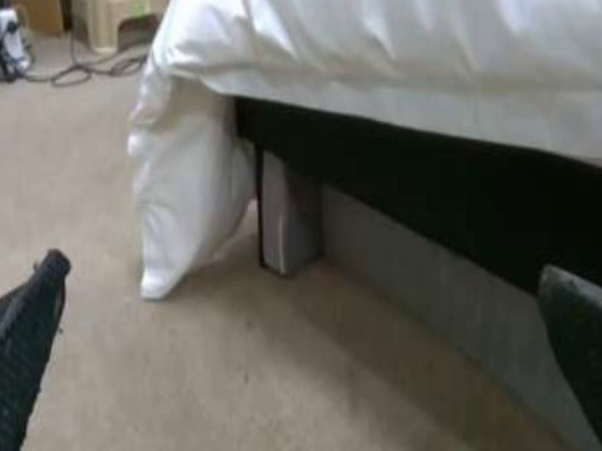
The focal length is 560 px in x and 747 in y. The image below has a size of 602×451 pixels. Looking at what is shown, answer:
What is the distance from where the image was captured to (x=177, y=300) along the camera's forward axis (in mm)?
909

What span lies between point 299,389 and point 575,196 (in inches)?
15.14

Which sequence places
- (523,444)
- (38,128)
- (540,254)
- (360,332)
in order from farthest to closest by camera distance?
(38,128) → (360,332) → (523,444) → (540,254)

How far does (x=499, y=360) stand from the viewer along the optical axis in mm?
739

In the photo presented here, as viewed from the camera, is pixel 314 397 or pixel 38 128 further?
pixel 38 128

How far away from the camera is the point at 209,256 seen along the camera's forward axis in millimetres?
929

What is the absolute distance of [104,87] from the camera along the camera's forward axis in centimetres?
182.3

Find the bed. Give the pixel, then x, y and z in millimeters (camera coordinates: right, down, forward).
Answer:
(513, 19), at (167, -120, 463)

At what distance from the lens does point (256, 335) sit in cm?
83.8

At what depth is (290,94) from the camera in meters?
0.722

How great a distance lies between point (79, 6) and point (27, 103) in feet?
1.906

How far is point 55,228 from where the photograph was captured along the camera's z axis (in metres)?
1.101

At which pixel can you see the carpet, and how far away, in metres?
(227, 431), 0.688 metres

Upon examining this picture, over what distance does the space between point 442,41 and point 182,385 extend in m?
0.471

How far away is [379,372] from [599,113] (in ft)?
1.365

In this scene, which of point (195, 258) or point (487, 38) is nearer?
point (487, 38)

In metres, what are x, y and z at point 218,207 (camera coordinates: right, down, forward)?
(-0.133, -0.020, 0.909)

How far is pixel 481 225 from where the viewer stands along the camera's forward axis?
0.603 meters

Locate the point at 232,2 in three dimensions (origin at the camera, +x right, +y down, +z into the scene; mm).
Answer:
(-87, -210, 725)
